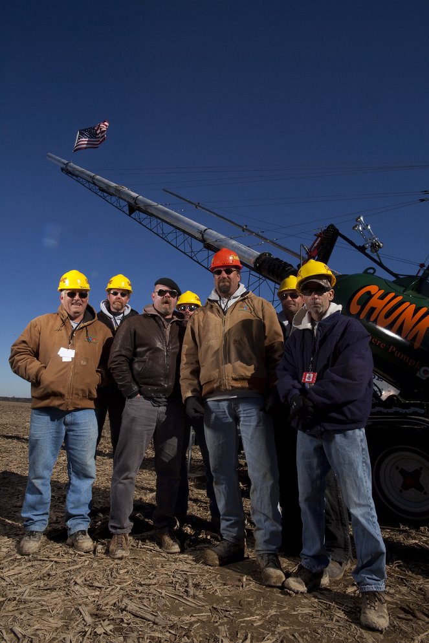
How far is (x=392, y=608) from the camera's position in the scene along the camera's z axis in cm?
292

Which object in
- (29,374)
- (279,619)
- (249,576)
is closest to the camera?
(279,619)

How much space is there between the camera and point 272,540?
3359mm

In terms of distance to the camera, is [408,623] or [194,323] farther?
[194,323]

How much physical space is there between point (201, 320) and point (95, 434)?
1552mm

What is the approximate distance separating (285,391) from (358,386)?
546 mm

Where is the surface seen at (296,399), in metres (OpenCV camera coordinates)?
(0.60, 0.57, 3.02)

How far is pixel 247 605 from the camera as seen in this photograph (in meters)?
2.87

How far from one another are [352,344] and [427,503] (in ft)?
9.16

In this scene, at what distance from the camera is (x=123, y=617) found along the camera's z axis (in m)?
2.67

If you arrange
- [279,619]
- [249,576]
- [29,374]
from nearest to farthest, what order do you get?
1. [279,619]
2. [249,576]
3. [29,374]

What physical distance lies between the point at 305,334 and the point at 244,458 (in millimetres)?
6432

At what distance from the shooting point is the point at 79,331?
4242 mm

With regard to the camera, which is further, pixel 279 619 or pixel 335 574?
pixel 335 574

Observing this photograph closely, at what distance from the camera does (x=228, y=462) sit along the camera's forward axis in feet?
11.9

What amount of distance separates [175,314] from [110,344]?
782 mm

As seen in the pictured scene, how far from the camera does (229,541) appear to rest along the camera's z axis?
3.58 meters

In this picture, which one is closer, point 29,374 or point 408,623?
point 408,623

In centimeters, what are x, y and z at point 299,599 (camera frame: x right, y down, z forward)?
(61, 200, 296)

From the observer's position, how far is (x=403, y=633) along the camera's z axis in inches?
102

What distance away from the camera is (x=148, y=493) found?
5969mm

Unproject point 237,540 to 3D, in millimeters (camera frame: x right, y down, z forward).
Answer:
(197, 1907, 3584)

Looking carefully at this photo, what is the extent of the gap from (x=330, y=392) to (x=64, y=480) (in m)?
5.28
